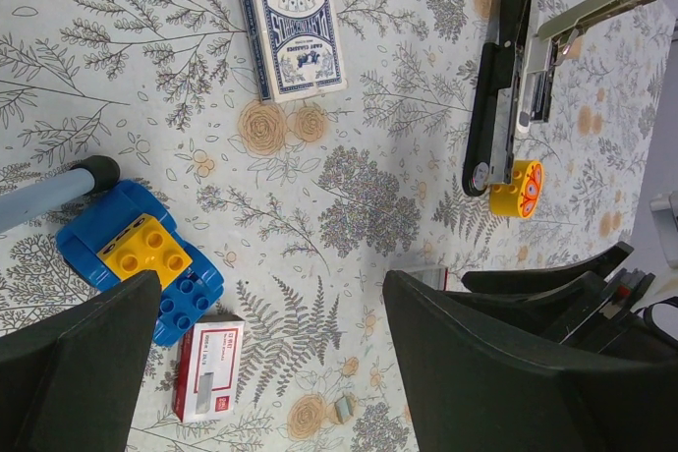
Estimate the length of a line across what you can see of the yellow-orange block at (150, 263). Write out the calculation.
Real size ≈ 3.4 cm
Edges: (121, 232), (169, 283)
Size in the image = √((169 - 121)² + (283 - 232)²) = 70 px
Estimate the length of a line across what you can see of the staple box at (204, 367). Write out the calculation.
Real size ≈ 4.0 cm
Edges: (180, 365), (238, 372)
Size in the image = √((238 - 180)² + (372 - 365)²) = 58 px
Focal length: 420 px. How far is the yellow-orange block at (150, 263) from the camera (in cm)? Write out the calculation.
Distance from the camera = focal length × real size / size in the image = 420 × 3.4 / 70 = 20.4 cm
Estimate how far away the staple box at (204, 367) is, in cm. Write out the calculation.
Distance from the camera = focal length × real size / size in the image = 420 × 4.0 / 58 = 29.0 cm
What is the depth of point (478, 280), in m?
0.369
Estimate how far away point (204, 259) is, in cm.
25.6
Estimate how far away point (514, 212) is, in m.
0.439
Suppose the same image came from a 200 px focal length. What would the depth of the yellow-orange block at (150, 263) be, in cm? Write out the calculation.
Distance from the camera = focal length × real size / size in the image = 200 × 3.4 / 70 = 9.7 cm
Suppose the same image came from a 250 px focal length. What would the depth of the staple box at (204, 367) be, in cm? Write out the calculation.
Distance from the camera = focal length × real size / size in the image = 250 × 4.0 / 58 = 17.2 cm
